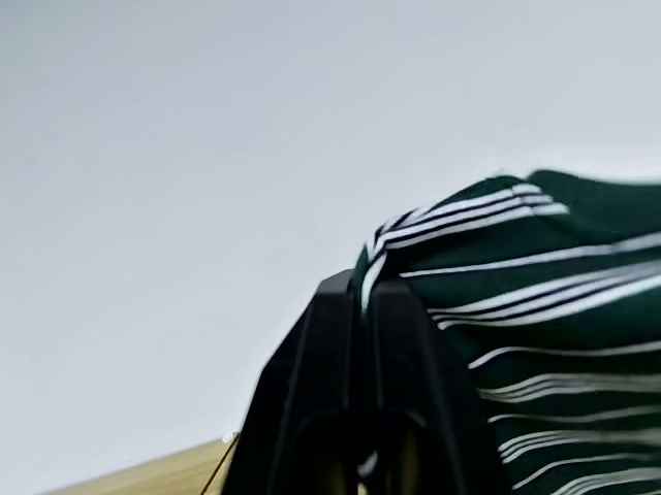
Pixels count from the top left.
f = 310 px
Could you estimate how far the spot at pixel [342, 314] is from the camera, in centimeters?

About 6.8 centimeters from the camera.

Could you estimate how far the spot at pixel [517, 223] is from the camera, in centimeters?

About 8.2 centimeters from the camera.

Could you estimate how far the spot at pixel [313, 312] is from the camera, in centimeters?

About 6.9 centimeters from the camera.

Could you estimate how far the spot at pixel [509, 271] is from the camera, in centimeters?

About 8.3 centimeters from the camera.

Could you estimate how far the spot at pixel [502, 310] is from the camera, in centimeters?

About 8.0 centimeters from the camera.

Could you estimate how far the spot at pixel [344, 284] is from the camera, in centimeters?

About 7.7 centimeters from the camera.

